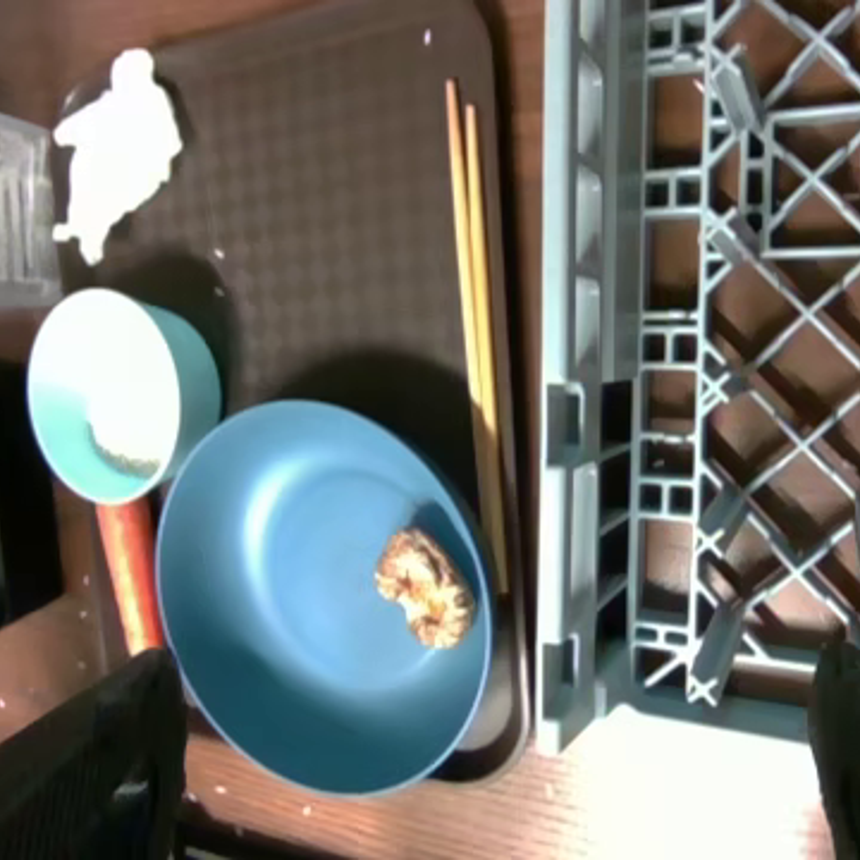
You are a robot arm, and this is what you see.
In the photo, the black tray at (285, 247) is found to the left of the gripper.
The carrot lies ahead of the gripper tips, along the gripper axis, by 0.32 meters.
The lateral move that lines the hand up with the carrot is 0.23 meters to the left.
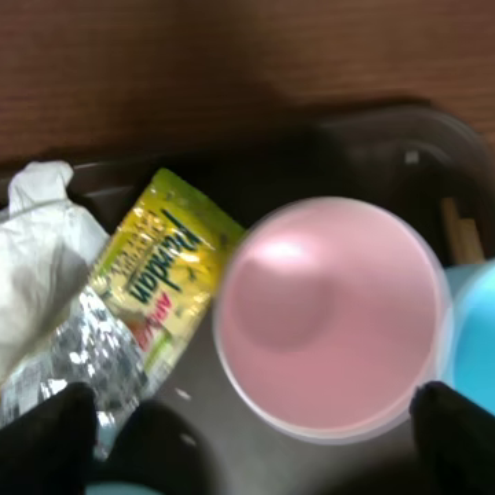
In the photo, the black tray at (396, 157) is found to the right of the gripper.
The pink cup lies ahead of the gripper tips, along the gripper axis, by 0.07 meters.
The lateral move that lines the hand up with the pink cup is 0.03 meters to the right.
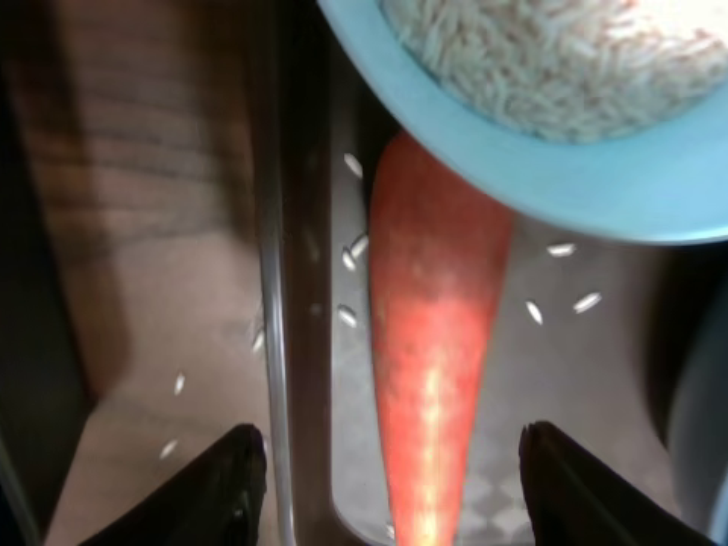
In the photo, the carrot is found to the right of the gripper.
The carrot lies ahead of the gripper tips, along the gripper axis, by 0.02 meters.
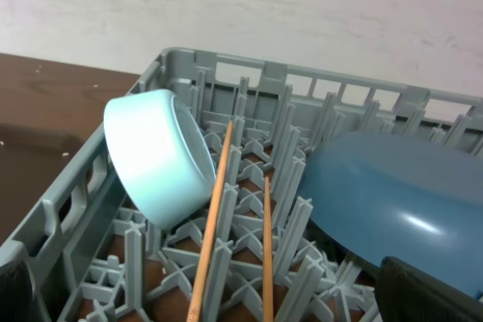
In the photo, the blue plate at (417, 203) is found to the right of the gripper.
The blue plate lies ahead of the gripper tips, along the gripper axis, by 0.12 meters.
